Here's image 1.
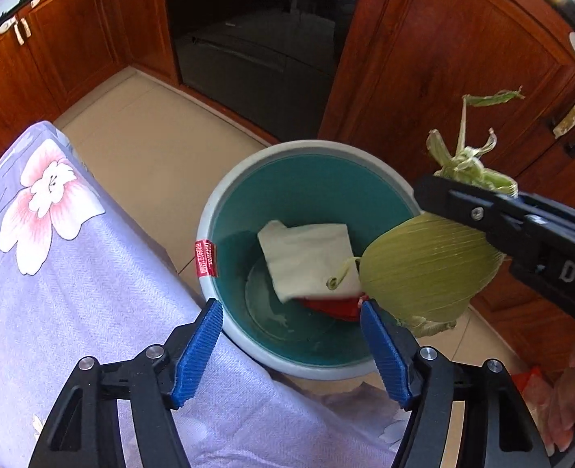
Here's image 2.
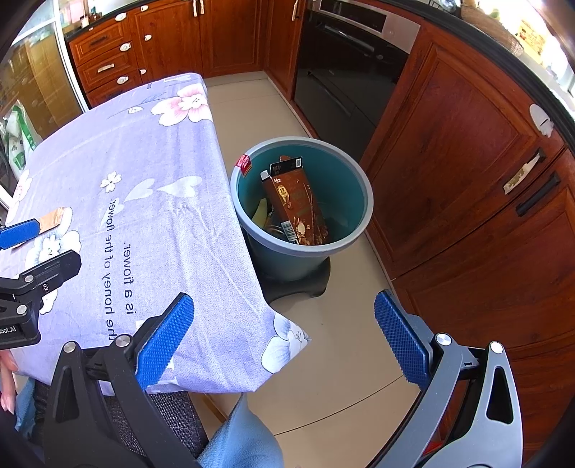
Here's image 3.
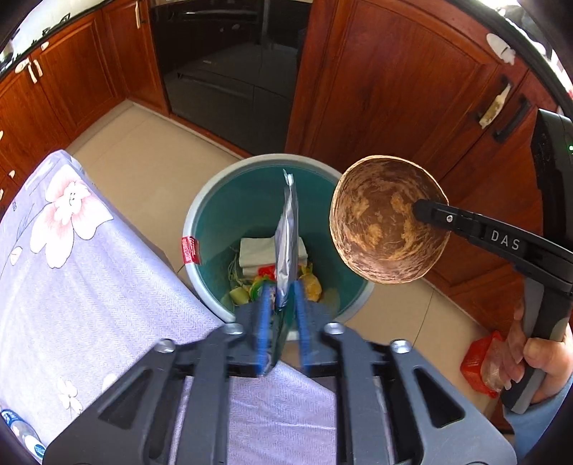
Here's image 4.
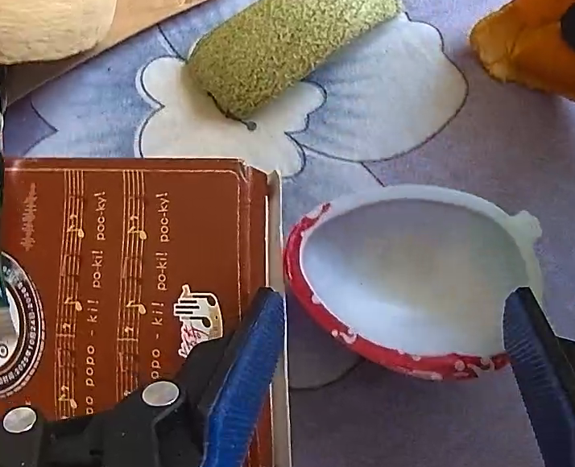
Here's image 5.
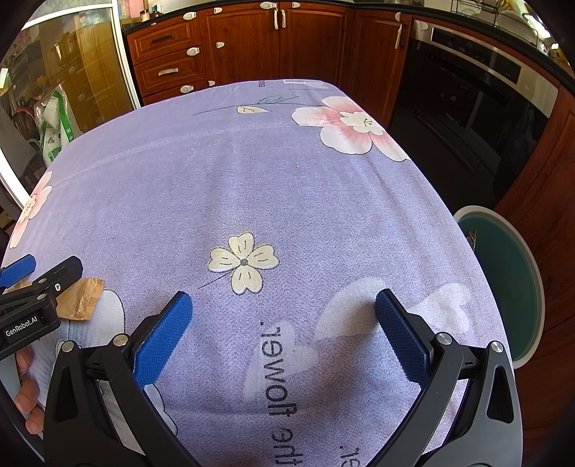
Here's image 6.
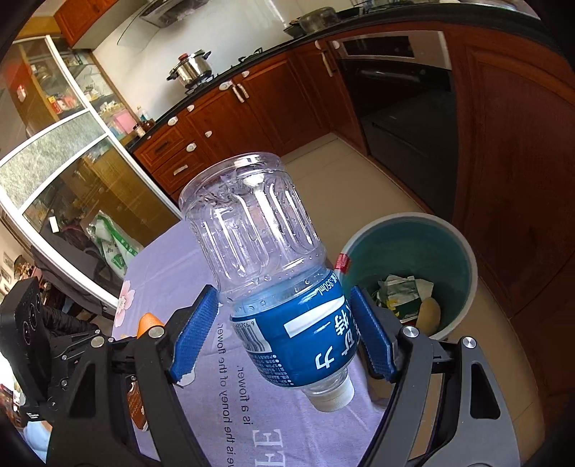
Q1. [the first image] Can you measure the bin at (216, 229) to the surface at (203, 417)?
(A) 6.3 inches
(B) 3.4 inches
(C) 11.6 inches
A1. (A) 6.3 inches

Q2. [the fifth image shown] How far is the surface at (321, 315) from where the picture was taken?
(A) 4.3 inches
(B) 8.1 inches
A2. (A) 4.3 inches

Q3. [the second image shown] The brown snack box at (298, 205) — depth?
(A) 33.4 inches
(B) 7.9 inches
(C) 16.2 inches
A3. (C) 16.2 inches

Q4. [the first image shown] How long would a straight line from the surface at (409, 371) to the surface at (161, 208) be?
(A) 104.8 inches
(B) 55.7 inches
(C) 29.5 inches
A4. (C) 29.5 inches

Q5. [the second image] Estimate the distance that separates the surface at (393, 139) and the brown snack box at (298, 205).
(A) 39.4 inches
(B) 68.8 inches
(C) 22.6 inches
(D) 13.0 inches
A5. (D) 13.0 inches

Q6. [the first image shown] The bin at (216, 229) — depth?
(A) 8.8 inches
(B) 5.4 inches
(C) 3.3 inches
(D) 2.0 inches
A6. (A) 8.8 inches

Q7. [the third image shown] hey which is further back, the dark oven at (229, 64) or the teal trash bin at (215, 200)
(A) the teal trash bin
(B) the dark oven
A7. (B) the dark oven

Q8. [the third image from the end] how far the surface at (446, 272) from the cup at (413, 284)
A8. 0.4 inches.

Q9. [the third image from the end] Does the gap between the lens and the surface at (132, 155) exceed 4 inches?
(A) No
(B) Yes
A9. (B) Yes

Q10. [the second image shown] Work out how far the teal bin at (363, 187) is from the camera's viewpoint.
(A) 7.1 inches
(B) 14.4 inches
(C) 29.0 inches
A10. (B) 14.4 inches

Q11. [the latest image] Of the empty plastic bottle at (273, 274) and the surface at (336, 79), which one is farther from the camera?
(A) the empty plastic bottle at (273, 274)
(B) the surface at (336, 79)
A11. (B) the surface at (336, 79)

